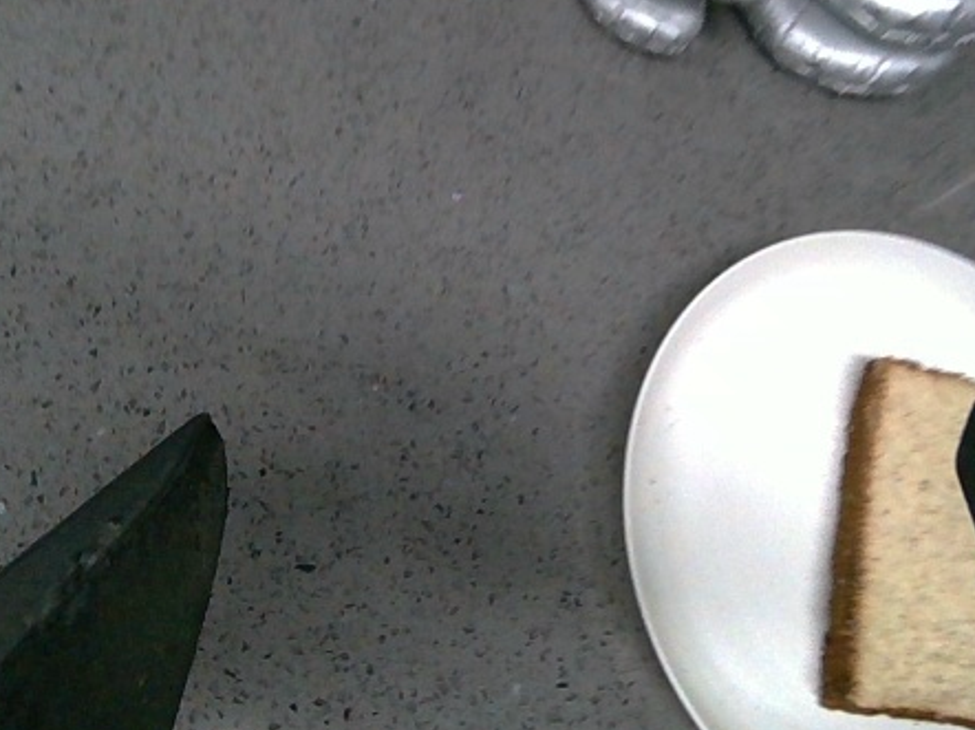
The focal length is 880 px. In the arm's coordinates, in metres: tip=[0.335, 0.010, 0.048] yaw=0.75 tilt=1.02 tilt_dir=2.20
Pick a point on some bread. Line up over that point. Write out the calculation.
Bread: at (920, 642)
Spot straight below the gripper: (409, 613)
Offset right in the image ≈ 0.149 m
Offset up in the image ≈ -0.004 m
Image right, in the arm's axes = (cos(yaw), sin(yaw)) = (cos(0.75), sin(0.75)) = (0.732, 0.682)
Image up, in the arm's axes = (-sin(yaw), cos(yaw)) = (-0.682, 0.732)
Move = offset right * image right + offset up * image up = 0.149 * (0.732, 0.682) + (-0.004) * (-0.682, 0.732) = (0.112, 0.099) m
Target = tip + move = (0.335, 0.010) + (0.112, 0.099) = (0.447, 0.109) m
Length of the move = sqrt(0.112^2 + 0.099^2) = 0.149 m
Lined up before moving (within 0.02 m)? 0.149 >= 0.02, so no
